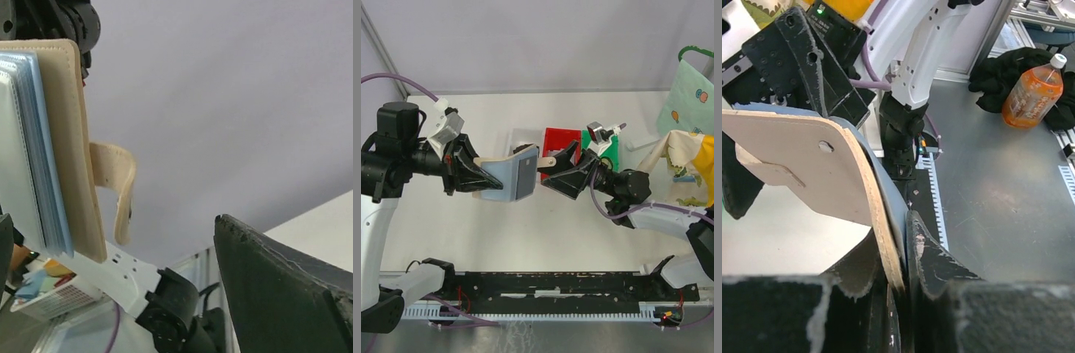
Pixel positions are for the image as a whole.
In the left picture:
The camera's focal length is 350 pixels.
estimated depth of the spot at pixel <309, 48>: 66.0 centimeters
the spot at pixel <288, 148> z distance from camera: 72.8 centimeters
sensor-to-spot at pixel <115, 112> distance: 73.0 centimeters
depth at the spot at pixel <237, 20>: 65.0 centimeters
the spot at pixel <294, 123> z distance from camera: 70.9 centimeters
